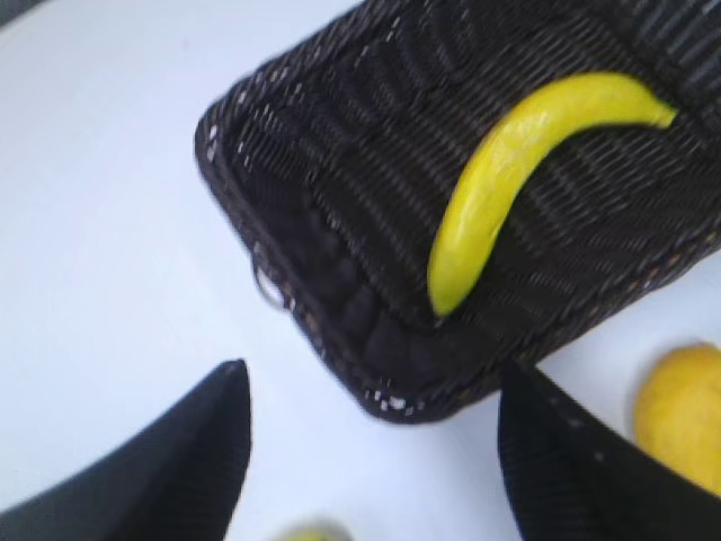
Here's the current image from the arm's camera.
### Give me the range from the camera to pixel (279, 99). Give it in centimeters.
29.2cm.

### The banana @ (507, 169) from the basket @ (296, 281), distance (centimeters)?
12.8cm.

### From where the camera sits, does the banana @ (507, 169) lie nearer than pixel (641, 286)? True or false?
False.

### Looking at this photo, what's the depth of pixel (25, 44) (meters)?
0.402m.

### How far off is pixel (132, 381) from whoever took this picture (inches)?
14.5in.

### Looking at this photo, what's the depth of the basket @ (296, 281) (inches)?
11.0in.

